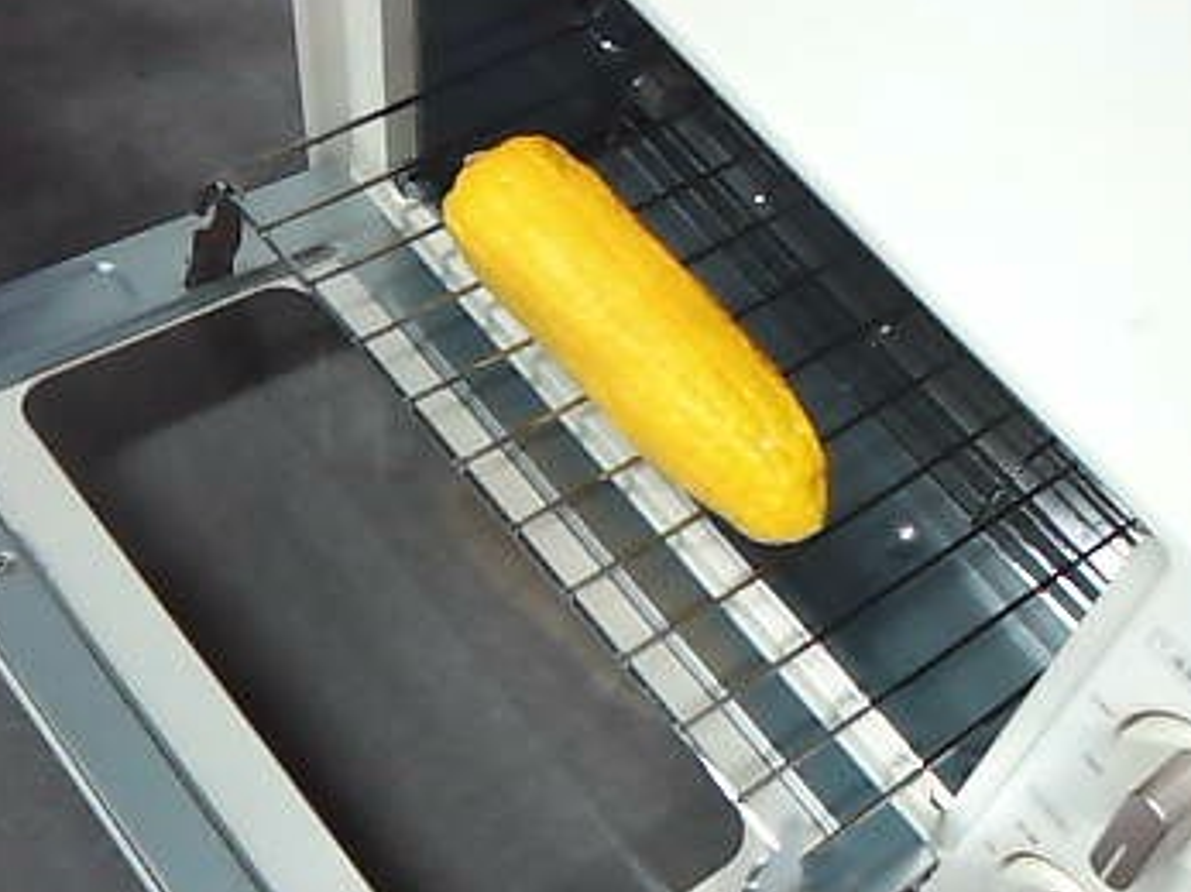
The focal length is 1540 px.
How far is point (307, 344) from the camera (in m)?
0.499
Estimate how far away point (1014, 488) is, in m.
0.503
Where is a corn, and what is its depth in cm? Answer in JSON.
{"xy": [633, 334], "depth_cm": 38.1}
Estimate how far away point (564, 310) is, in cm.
38.8
